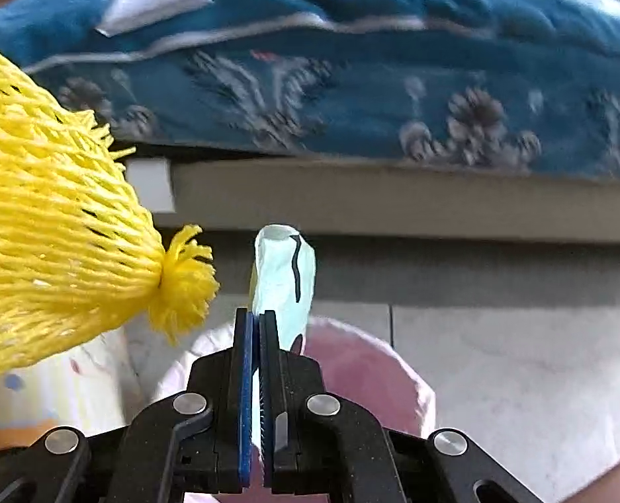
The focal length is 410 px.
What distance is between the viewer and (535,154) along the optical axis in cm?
53.9

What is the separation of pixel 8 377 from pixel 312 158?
1.670 ft

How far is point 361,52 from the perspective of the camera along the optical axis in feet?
1.515

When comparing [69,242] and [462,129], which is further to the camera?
[462,129]

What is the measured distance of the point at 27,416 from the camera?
0.675ft

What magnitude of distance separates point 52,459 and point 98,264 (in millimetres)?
114

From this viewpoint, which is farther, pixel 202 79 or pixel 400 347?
pixel 400 347

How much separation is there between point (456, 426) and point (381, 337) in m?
0.216

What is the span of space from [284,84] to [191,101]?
13.3 cm

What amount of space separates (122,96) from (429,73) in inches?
16.99

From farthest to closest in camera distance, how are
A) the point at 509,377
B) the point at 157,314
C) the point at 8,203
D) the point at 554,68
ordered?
1. the point at 509,377
2. the point at 554,68
3. the point at 157,314
4. the point at 8,203

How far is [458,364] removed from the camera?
26.60 inches

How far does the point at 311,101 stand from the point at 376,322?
1.374ft

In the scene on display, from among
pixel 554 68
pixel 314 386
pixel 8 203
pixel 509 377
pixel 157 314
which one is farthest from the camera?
pixel 509 377

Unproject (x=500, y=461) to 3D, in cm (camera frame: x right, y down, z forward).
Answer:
(31.5, 33.7, 54.2)

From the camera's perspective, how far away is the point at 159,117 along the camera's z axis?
21.42 inches

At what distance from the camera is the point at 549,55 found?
0.431 meters

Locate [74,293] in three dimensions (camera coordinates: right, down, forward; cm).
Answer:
(-10.0, 2.0, 15.5)

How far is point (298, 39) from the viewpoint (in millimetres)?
455

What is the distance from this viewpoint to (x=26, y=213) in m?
0.131

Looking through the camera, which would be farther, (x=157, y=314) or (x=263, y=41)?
(x=263, y=41)

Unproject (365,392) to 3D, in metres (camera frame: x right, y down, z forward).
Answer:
(0.065, 0.157, 0.437)

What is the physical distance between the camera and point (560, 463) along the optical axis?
20.61 inches
